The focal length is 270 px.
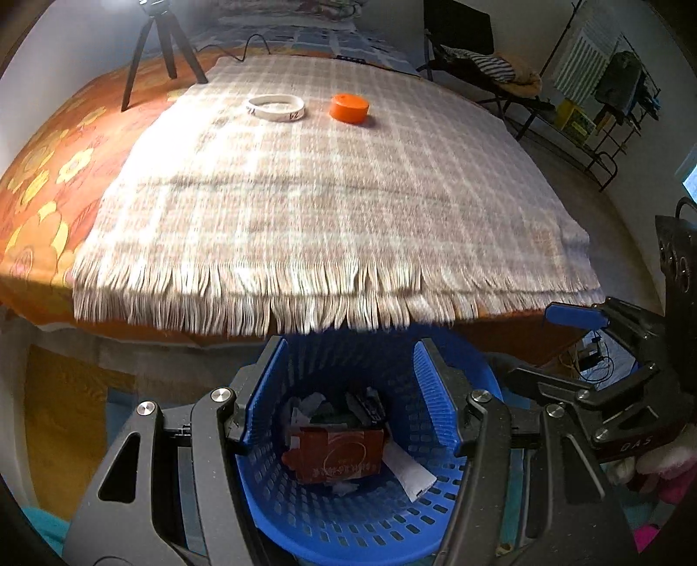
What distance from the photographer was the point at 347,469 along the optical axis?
1.004 feet

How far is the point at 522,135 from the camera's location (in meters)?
1.415

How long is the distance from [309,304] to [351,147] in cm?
17.9

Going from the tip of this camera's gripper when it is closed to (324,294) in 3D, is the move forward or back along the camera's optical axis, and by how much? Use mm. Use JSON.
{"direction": "forward", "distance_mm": 43}

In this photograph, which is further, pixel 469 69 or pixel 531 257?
pixel 469 69

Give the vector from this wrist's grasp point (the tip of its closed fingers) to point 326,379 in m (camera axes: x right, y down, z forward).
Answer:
(-0.035, 0.127, 0.265)

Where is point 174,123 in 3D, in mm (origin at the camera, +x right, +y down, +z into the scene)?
(-205, -178, 228)

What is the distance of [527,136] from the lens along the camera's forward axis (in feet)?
5.247

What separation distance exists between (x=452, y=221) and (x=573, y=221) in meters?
0.323

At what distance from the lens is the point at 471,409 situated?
71mm

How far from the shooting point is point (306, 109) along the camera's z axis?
0.286 metres

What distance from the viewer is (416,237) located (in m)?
0.220

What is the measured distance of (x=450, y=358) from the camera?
254 mm

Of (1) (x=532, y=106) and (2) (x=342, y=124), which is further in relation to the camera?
(1) (x=532, y=106)

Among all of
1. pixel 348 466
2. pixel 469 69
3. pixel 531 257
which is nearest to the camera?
pixel 531 257

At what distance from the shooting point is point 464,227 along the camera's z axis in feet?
0.802

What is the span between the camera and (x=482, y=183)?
0.975ft

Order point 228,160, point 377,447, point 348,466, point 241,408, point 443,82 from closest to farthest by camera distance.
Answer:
1. point 241,408
2. point 228,160
3. point 348,466
4. point 377,447
5. point 443,82

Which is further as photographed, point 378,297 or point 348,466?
point 348,466

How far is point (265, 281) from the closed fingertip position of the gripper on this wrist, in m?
0.072

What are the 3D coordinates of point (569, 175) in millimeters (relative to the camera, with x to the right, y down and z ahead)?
(1807, -817, 1532)

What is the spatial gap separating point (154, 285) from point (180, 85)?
390 mm

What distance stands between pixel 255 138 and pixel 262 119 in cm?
4.4

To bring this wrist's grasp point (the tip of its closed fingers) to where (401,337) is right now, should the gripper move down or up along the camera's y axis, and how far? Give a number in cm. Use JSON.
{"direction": "down", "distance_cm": 3.4}

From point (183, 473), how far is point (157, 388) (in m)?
0.157

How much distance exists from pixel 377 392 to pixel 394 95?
509mm

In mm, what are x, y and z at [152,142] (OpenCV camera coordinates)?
(-212, -144, 206)
